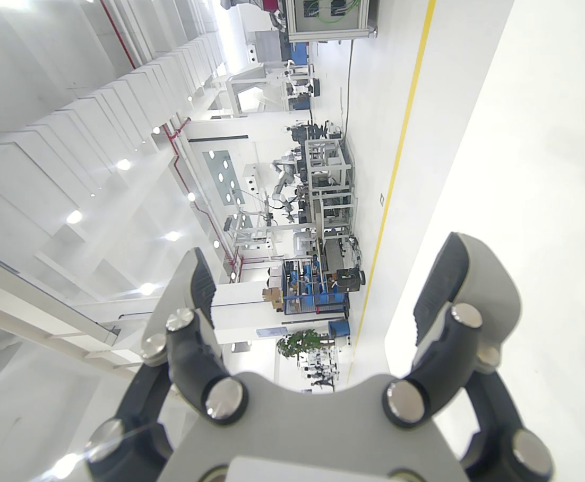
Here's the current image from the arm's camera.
- How far is the spot at pixel (135, 40) from me, looking through this camera (metres)? Use a full sentence.
- From the viewpoint of this photo, the spot at pixel (135, 40) is 4.10 m away.
- Measure how far the spot at pixel (135, 40) and the spot at pixel (205, 172) are from each other. Give it in metres. Use a full sentence.
- The Euclidean distance from the spot at pixel (135, 40) to the spot at pixel (205, 172) measures 2.81 m.
- whether the spot at pixel (583, 387) is farther from the viewer than the spot at pixel (205, 172)
- no
- How far do you reckon the spot at pixel (583, 387) is from the spot at pixel (101, 69) (metres)? Use a full sentence.
- A straight line from the spot at pixel (583, 387) to the spot at pixel (101, 69) would be 5.43 m long.
- depth of the spot at pixel (166, 183)
Give it in metres. Use a full sentence.
- Relative to the camera, the spot at pixel (166, 183) sits at a depth of 5.61 m.
- Estimate the distance between the camera and the spot at pixel (305, 207). Give it in metres. Use a full sentence.
- The distance from the camera to the spot at pixel (305, 207) is 4.77 m.
